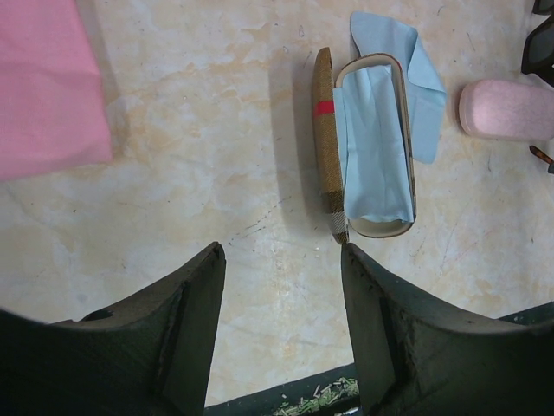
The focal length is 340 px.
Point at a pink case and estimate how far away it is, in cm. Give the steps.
Pixel: (505, 110)
Endpoints: (505, 138), (508, 81)
Size in pixels = √((508 - 505)² + (138 - 81)²) = 57 px
True size ≈ 6.1 cm
Distance from the camera = focal length × true size / size in pixels = 340 × 6.1 / 57 = 36.4 cm
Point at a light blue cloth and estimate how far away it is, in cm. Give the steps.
Pixel: (372, 155)
Endpoints: (364, 68), (380, 221)
Size in pixels = √((380 - 364)² + (221 - 68)²) = 154 px
True size ≈ 13.2 cm
Distance from the camera = focal length × true size / size in pixels = 340 × 13.2 / 154 = 29.1 cm
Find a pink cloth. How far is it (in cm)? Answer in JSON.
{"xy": [54, 129], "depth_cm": 20.5}
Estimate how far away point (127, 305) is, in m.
0.082
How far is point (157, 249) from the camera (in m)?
0.253
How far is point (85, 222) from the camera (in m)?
0.234
